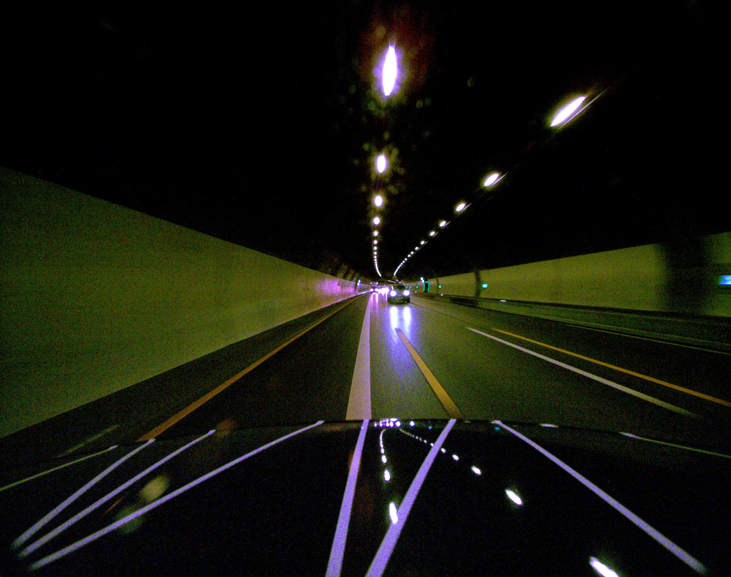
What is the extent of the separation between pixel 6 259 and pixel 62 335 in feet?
3.70

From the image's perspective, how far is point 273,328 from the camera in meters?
10.7

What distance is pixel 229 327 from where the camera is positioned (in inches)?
301

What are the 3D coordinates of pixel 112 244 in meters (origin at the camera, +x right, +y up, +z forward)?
(-4.15, 0.76, 4.18)

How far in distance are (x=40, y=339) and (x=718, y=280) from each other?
17958 mm

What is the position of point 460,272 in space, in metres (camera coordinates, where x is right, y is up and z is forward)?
(12.97, 2.70, 35.61)

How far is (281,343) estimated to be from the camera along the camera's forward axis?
7.96 m

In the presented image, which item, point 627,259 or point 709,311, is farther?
point 627,259

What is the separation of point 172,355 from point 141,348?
722 mm

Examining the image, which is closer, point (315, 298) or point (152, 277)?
point (152, 277)

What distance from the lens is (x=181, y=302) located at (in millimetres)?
5847

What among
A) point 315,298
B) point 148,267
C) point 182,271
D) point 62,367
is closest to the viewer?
point 62,367

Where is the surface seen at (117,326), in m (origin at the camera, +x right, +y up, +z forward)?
(-4.22, -0.60, 4.35)

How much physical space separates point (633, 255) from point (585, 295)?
3390mm

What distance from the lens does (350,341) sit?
821cm

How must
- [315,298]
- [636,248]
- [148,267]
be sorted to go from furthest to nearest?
[315,298] → [636,248] → [148,267]

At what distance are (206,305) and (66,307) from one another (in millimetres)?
3120

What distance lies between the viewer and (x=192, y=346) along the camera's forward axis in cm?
599

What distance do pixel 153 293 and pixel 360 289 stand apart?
66187 mm

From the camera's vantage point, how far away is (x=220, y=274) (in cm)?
728

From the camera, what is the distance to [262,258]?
9736 millimetres

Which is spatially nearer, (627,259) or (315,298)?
(627,259)

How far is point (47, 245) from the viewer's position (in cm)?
336
